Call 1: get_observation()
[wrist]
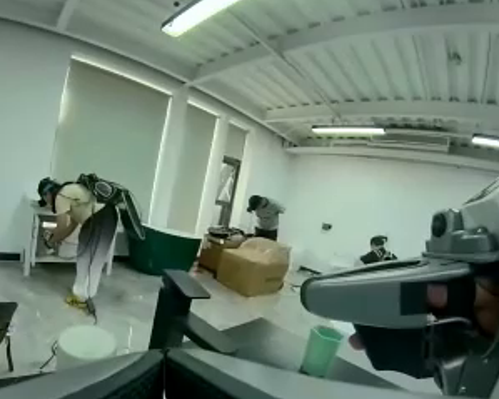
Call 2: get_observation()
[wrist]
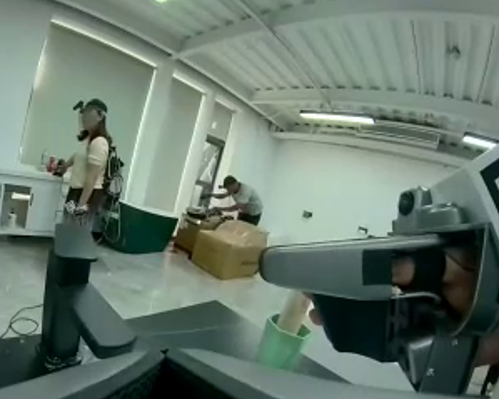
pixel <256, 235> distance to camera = 3.5 metres
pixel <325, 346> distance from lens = 1.2 metres
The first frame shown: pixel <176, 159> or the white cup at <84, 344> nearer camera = the white cup at <84, 344>
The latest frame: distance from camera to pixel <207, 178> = 4.7 metres
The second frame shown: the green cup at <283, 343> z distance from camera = 0.4 metres
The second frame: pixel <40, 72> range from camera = 2.0 metres
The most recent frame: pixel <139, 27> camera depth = 2.6 metres
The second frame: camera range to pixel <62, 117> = 2.3 metres
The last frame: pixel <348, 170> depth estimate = 4.9 metres
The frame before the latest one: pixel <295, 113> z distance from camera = 4.5 metres
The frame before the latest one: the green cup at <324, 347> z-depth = 0.5 metres
